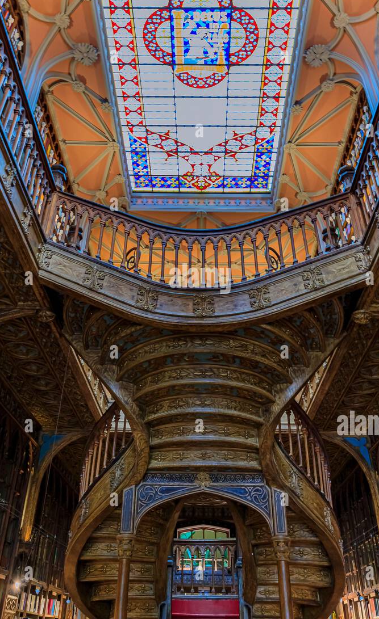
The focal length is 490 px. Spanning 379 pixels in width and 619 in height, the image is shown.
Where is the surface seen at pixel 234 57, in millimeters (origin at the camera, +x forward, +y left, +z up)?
(9122, -856, 4743)

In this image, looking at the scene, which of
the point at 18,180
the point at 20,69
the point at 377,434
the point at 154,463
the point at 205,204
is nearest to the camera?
the point at 18,180

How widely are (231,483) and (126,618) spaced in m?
2.09

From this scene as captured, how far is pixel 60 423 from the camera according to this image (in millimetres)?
9805

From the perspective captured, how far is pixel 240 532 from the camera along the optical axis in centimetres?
746

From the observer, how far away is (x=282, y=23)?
28.3ft

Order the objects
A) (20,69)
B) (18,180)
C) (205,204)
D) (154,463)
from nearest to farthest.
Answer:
1. (18,180)
2. (154,463)
3. (20,69)
4. (205,204)

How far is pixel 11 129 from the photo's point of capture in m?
5.25

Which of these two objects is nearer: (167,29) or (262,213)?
(167,29)

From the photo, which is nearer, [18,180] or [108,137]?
[18,180]

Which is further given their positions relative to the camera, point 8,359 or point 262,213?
point 262,213

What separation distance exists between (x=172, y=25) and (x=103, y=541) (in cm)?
864

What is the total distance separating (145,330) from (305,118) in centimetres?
649

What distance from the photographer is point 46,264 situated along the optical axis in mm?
5567

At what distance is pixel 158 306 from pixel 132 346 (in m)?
0.75

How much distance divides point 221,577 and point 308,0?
11.5 meters

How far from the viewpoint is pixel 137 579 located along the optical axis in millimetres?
7092

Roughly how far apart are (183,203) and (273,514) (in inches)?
293

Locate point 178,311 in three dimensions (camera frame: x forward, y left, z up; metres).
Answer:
(5.73, 0.13, -0.03)

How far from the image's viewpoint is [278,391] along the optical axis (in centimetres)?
616

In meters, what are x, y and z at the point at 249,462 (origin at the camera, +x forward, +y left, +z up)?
(6.47, -0.79, -2.03)

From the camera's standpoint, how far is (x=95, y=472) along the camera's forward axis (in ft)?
23.7

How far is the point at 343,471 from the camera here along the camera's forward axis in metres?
12.0
